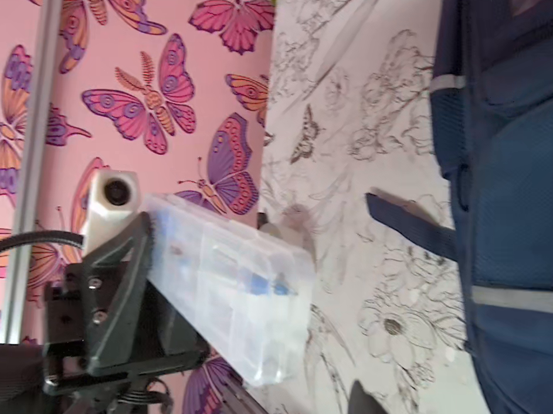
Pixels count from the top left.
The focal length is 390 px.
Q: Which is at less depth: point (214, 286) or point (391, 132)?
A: Point (214, 286)
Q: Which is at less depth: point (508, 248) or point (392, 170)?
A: Point (508, 248)
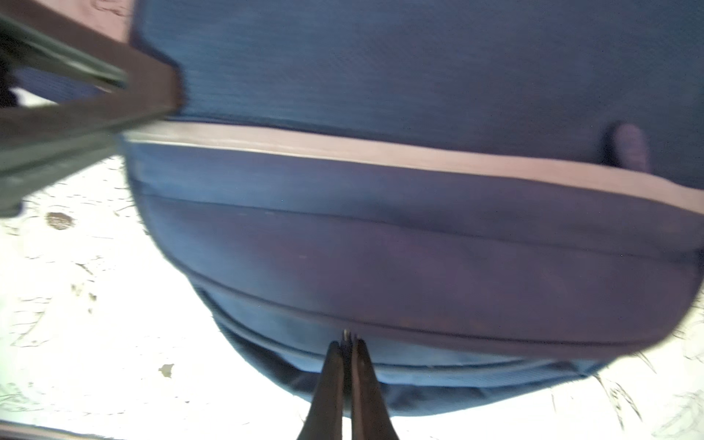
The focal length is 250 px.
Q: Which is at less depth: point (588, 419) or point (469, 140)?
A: Point (469, 140)
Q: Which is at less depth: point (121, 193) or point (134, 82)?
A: Point (134, 82)
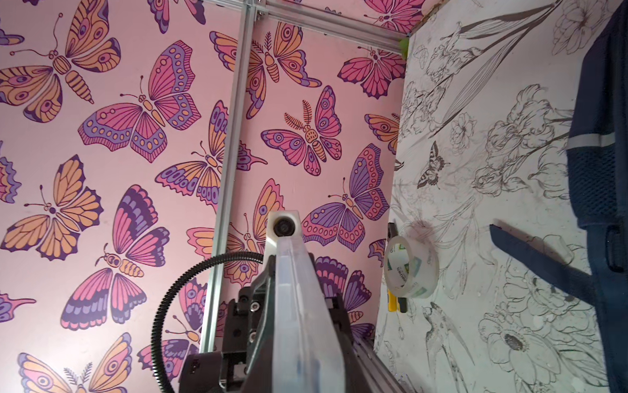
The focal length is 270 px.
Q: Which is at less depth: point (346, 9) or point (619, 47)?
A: Point (619, 47)
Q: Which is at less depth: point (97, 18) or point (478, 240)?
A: Point (478, 240)
